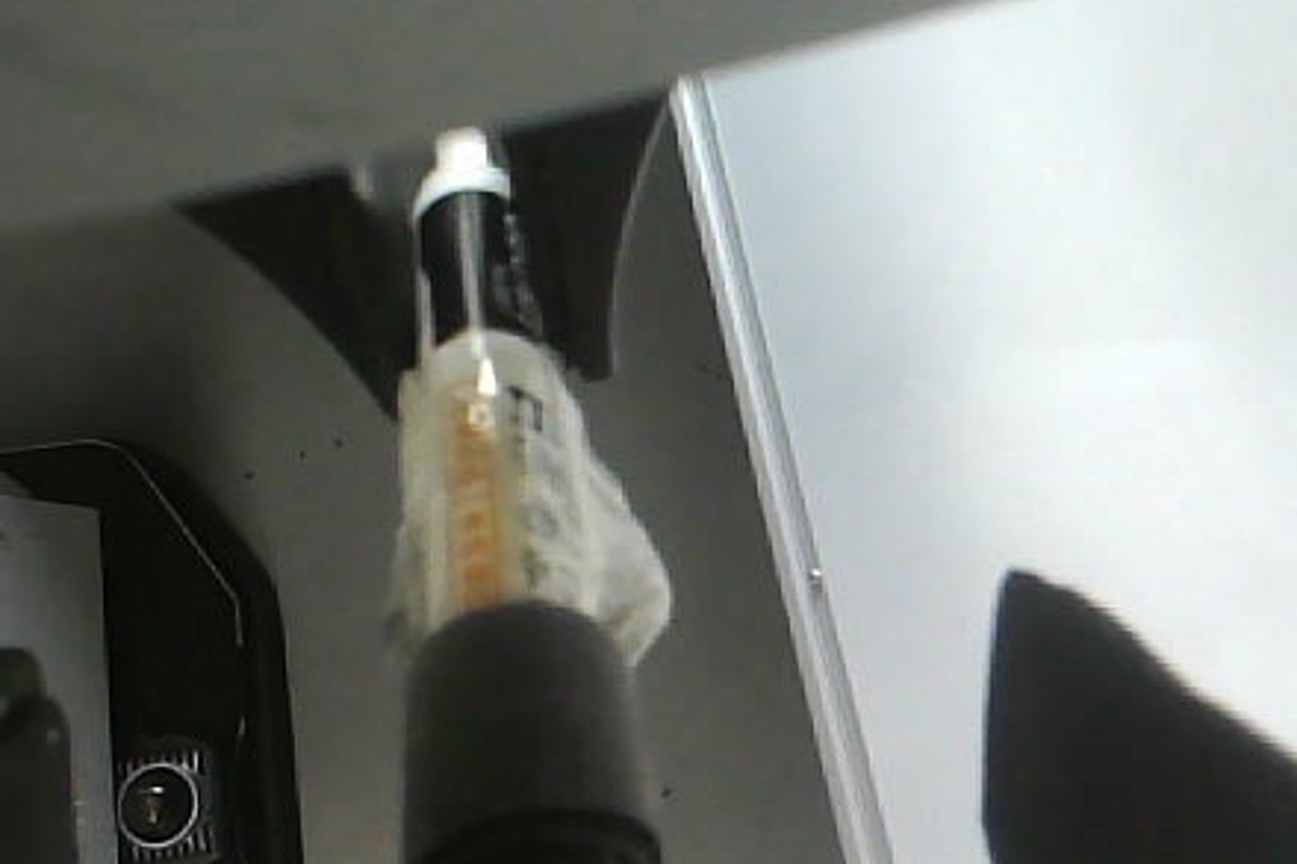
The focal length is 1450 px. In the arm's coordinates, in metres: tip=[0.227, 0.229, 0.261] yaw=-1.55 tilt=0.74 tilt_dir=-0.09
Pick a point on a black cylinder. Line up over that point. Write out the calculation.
Black cylinder: pixel (526, 806)
Going straight down, the gripper lands at: (547, 745)
Offset right in the image ≈ -0.003 m
Offset up in the image ≈ -0.005 m
Image right, in the arm's axes = (cos(yaw), sin(yaw)) = (cos(-1.55), sin(-1.55)) = (0.021, -1.000)
Image up, in the arm's axes = (-sin(yaw), cos(yaw)) = (1.000, 0.021)
Move = offset right × image right + offset up × image up = -0.003 × (0.021, -1.000) + (-0.005) × (1.000, 0.021) = (-0.005, 0.003) m
Goal = tip + move = (0.227, 0.229) + (-0.005, 0.003) = (0.222, 0.232) m
Length of the move = √((-0.005)² + 0.003²) = 0.006 m
Lined up before moving (within 0.02 m)? 0.006 < 0.02, so yes
